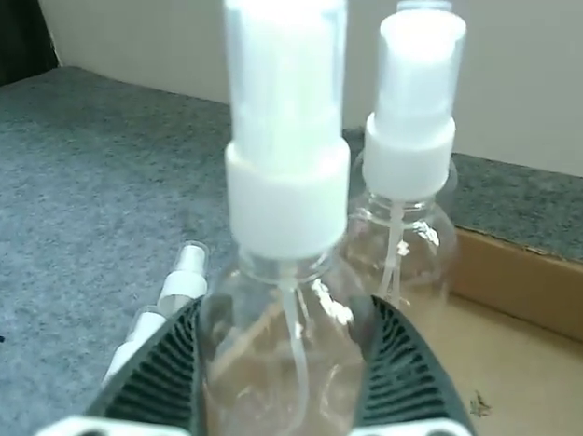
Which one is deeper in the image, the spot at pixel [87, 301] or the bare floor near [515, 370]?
spot at pixel [87, 301]
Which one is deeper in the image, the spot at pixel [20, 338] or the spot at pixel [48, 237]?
spot at pixel [48, 237]
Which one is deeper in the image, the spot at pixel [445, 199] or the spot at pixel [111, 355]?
spot at pixel [445, 199]
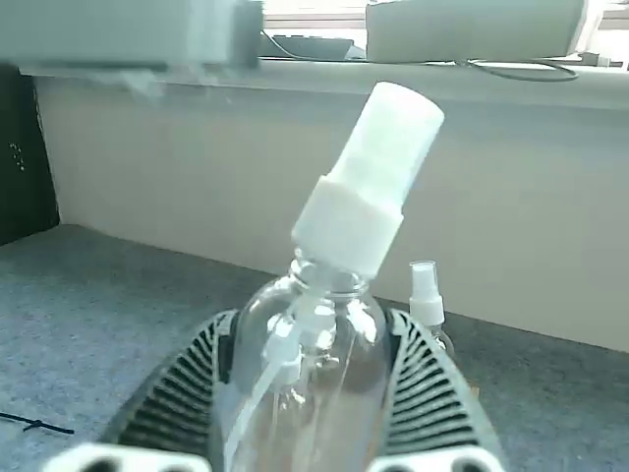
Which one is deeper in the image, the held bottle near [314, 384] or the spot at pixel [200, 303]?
spot at pixel [200, 303]
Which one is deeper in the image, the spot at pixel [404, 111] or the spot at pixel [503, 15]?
spot at pixel [503, 15]
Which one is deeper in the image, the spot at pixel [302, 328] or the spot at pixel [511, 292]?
spot at pixel [511, 292]
